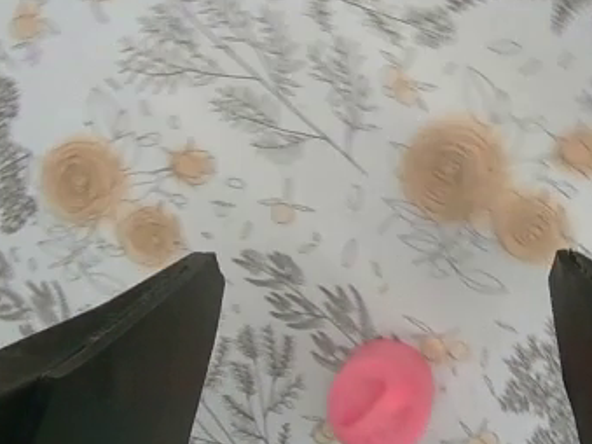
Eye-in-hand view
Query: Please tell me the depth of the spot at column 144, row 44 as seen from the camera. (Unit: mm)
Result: 320 millimetres.
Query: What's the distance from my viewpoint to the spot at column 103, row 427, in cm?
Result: 10 centimetres.
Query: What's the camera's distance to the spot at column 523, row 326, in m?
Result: 0.29 metres.
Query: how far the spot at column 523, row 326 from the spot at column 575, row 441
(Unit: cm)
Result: 5 centimetres.
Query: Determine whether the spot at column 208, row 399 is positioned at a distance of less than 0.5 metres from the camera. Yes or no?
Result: Yes.
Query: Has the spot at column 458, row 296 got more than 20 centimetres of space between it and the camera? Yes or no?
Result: Yes.
